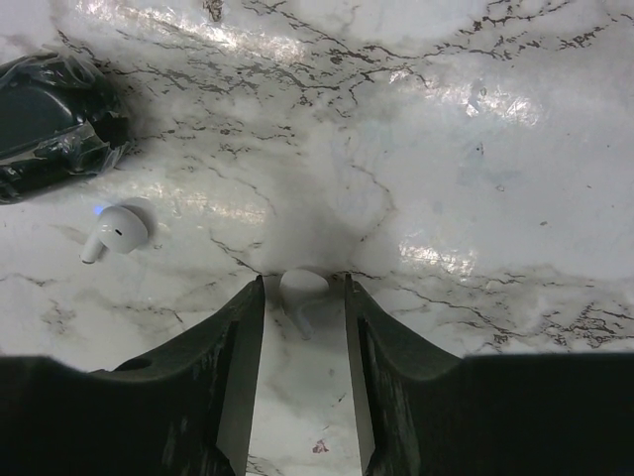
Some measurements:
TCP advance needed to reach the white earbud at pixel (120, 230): 0.4 inches
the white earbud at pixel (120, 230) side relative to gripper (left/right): left
